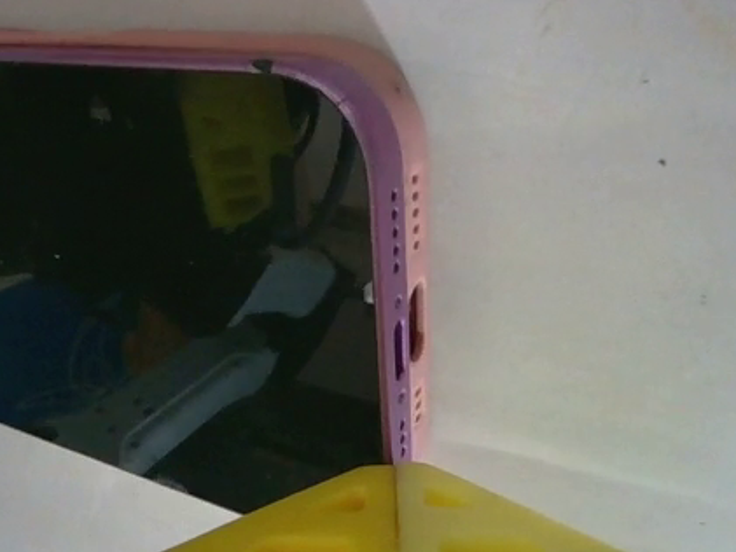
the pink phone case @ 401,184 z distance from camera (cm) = 8.3
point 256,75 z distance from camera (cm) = 8.6
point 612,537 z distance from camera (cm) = 10.2
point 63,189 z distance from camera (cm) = 10.9
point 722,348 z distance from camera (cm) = 8.4
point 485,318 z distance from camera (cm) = 9.6
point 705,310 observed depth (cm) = 8.3
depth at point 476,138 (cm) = 8.6
